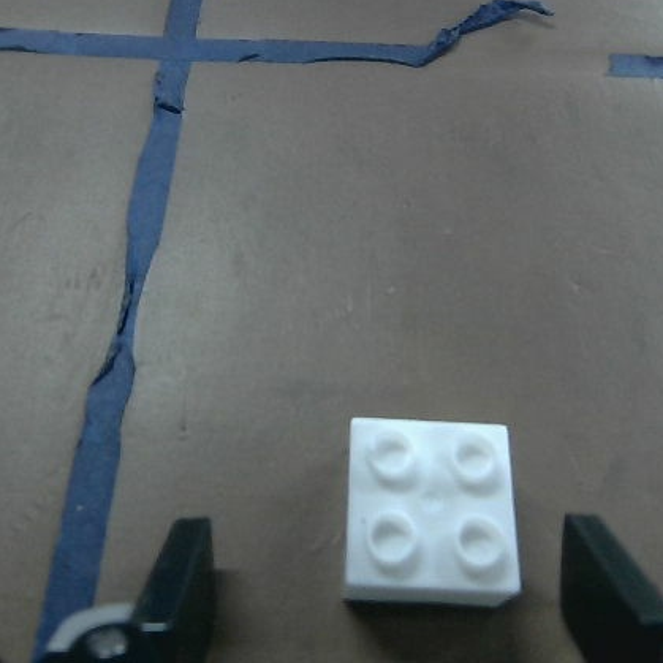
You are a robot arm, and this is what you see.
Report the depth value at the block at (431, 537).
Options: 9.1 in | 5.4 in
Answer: 5.4 in
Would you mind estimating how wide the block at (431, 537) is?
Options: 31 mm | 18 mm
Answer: 31 mm
